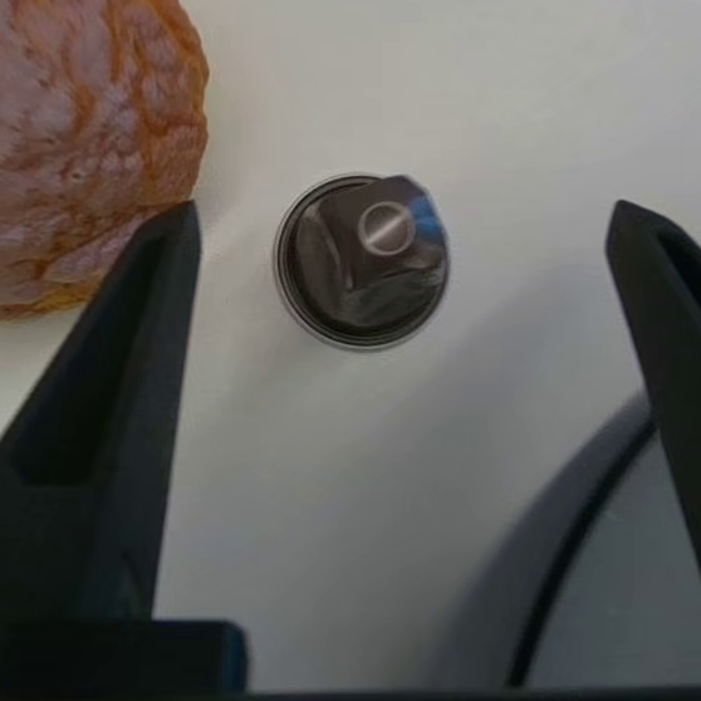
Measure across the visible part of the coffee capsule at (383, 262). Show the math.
True span ≈ 3.5 cm
Endpoints: (277, 262), (450, 262)
Apparent span = 450 − 277 = 173 px
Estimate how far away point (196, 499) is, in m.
0.16
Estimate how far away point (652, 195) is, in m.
0.18
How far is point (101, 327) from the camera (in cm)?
9.9
